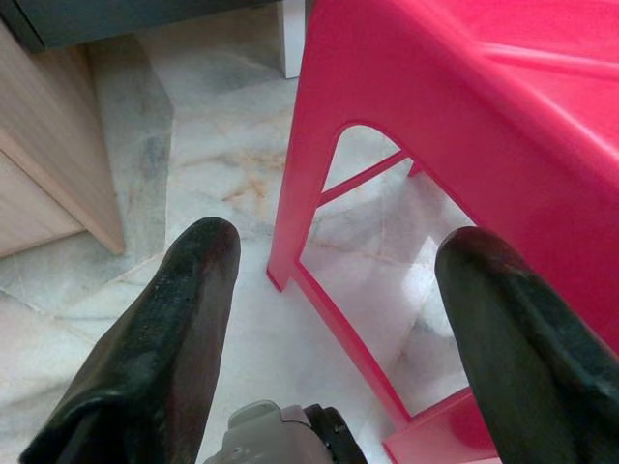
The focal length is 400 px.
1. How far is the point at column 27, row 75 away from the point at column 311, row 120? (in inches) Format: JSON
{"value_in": 15.2}
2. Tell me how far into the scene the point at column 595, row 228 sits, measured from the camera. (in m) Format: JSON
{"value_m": 0.140}
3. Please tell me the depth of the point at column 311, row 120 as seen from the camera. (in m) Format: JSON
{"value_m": 0.269}
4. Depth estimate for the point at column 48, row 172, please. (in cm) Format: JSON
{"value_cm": 41.8}
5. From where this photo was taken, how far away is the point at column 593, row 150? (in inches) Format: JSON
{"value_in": 5.2}
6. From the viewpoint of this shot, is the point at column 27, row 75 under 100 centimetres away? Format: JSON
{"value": true}
